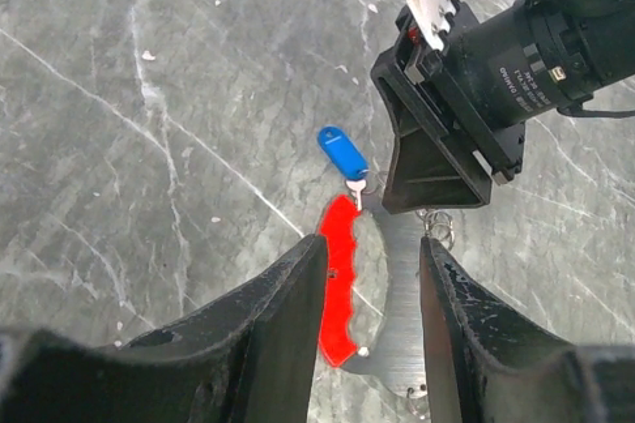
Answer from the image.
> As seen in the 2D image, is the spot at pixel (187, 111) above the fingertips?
Yes
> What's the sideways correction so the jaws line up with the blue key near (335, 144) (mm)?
Left 47 mm
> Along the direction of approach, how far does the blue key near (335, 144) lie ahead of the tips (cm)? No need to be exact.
19 cm
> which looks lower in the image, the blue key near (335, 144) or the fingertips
The fingertips
